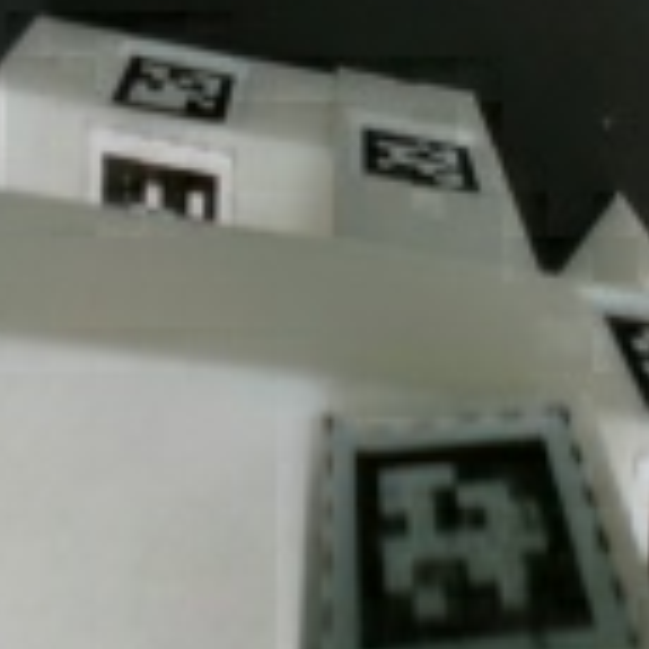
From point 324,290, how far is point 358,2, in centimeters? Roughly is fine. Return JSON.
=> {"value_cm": 8}
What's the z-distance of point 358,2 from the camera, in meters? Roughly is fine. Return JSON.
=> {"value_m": 0.19}
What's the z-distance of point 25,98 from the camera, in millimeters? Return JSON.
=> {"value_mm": 165}
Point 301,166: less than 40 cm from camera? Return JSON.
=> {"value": true}
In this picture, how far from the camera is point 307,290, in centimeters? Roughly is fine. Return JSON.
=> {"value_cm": 12}
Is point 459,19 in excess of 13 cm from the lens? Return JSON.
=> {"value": true}
